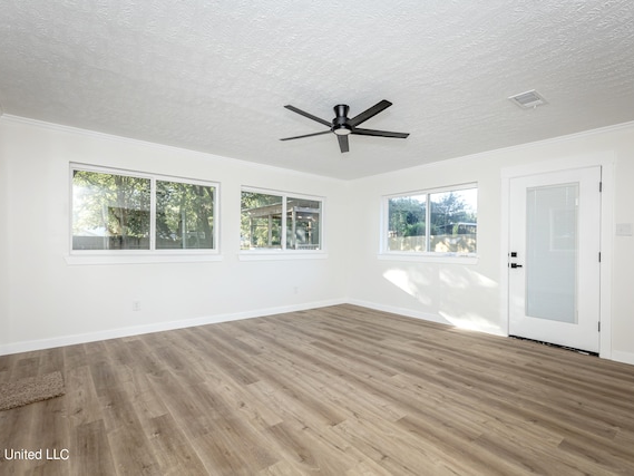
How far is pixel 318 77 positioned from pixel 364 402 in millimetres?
2526

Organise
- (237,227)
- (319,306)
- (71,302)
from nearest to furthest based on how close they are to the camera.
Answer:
(71,302), (237,227), (319,306)

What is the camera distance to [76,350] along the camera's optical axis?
12.3 feet

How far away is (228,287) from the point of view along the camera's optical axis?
5.16m

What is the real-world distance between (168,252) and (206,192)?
1.04m

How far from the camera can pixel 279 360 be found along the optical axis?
3.44m

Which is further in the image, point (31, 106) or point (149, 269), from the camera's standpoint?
point (149, 269)

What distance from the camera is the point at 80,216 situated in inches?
162

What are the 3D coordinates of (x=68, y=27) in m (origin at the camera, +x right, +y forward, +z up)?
(-1.52, 2.11, 1.29)

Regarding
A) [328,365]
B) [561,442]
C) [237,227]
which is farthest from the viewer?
[237,227]

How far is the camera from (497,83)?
104 inches

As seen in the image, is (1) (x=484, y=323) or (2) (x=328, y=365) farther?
(1) (x=484, y=323)

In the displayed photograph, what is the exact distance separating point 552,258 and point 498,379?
1.91m

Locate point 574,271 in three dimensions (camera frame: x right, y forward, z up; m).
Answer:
(3.00, 3.81, -0.39)

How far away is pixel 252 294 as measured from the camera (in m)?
5.40

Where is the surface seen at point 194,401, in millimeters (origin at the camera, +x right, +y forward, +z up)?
(-920, 2564, -1234)

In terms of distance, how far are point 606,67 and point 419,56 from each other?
1.37 meters

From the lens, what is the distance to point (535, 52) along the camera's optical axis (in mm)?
2209

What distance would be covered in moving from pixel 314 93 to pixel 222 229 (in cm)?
286

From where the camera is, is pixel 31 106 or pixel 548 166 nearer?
pixel 31 106

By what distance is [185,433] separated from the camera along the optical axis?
2.15 metres

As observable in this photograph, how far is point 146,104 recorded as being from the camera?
127 inches

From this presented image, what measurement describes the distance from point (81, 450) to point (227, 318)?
10.2ft
